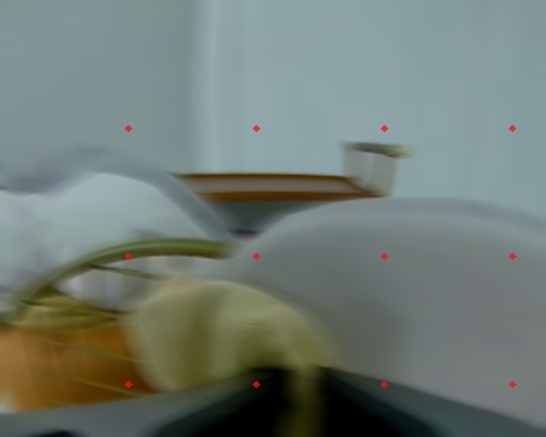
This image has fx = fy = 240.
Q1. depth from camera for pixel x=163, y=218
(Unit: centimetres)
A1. approx. 25.9 cm

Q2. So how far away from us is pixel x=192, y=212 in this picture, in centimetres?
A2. approx. 28.0 cm

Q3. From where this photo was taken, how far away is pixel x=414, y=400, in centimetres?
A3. approx. 5.5 cm

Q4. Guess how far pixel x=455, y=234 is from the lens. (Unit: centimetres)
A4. approx. 8.1 cm

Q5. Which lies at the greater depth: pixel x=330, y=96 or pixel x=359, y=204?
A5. pixel x=330, y=96

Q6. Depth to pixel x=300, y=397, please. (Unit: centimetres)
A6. approx. 8.5 cm

